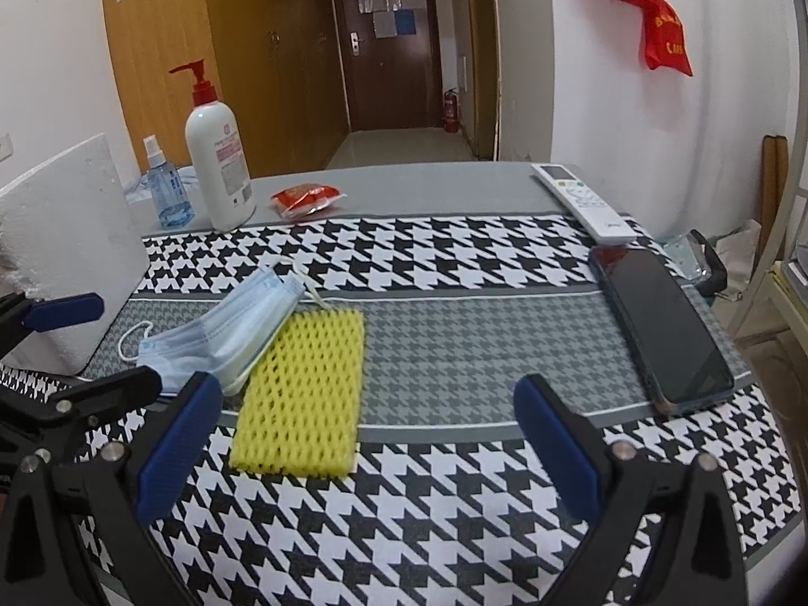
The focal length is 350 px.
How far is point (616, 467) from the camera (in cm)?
5.6
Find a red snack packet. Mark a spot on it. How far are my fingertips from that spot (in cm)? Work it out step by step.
Where the fingertips would meet: pixel (370, 370), depth: about 12.9 cm
Red snack packet: pixel (294, 202), depth: about 37.1 cm
Ahead = object depth - fingertip depth = 37.1 - 12.9 = 24.2 cm
Right of the fingertips: about -7.9 cm
Down from the fingertips: about -11.3 cm
Distance = sqrt(ahead^2 + right^2 + down^2) = sqrt(24.2^2 + (-7.9)^2 + (-11.3)^2) = 27.9 cm
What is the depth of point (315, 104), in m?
2.500
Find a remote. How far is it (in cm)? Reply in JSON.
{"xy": [601, 221], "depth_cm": 28.3}
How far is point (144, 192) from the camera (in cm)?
132.1
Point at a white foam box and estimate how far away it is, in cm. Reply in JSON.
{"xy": [71, 244], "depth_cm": 21.9}
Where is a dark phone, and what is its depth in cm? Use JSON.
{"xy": [636, 298], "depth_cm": 20.4}
